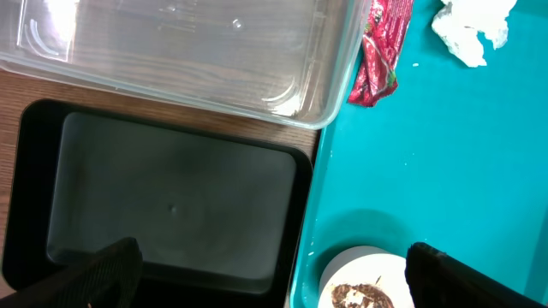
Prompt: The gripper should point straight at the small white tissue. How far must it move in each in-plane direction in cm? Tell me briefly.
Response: 19.0 cm right and 7.5 cm up.

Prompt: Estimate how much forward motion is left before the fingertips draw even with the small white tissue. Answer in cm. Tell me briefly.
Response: 23.1 cm.

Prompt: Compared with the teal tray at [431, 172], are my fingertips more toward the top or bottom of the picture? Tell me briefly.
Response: The fingertips are closer to the bottom edge than the teal tray at [431, 172].

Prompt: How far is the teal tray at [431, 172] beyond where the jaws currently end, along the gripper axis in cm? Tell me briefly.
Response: 20.3 cm ahead.

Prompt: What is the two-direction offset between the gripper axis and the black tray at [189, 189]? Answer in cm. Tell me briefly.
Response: Move the gripper 9.2 cm left and 9.6 cm down.

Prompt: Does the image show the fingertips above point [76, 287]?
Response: Yes.

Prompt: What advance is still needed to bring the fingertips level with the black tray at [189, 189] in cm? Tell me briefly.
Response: Roughly 18.5 cm ahead of the tips.

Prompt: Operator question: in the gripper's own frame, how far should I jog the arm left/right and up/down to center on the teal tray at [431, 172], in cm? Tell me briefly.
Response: It's 17.8 cm right and 8.4 cm down.

